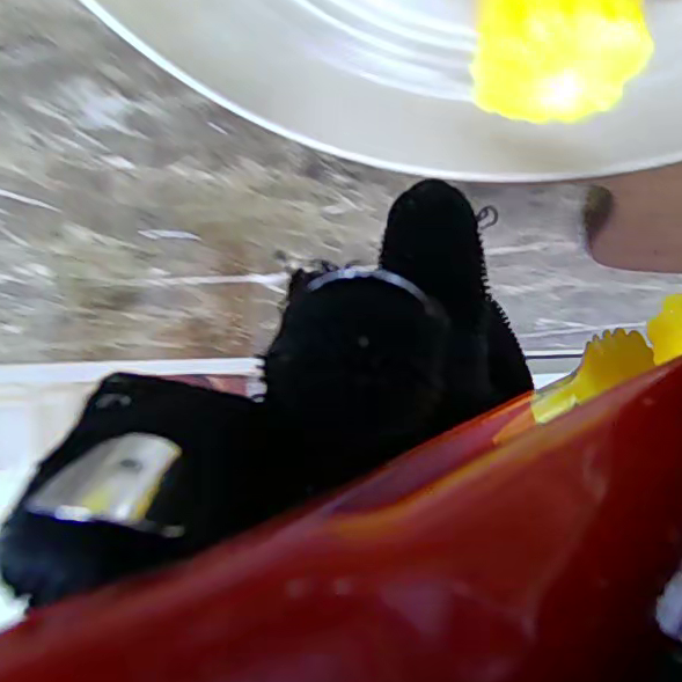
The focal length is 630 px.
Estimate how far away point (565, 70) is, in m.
0.162
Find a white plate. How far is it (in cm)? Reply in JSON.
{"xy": [321, 37], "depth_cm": 18.3}
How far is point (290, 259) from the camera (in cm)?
35.3
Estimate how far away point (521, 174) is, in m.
0.218
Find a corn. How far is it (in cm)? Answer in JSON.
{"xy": [563, 52], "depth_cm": 15.8}
